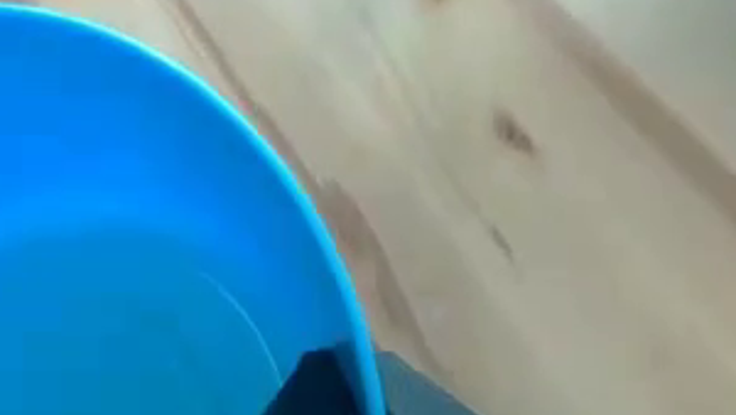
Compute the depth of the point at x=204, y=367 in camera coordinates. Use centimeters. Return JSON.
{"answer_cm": 13.0}
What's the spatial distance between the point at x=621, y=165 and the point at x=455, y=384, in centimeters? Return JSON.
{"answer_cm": 9.6}
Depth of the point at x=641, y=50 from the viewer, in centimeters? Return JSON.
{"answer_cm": 30.4}
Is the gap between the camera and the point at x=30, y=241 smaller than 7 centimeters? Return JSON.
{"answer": false}
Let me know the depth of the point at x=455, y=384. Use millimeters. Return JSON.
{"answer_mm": 248}
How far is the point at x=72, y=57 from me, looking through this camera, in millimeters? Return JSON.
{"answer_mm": 108}
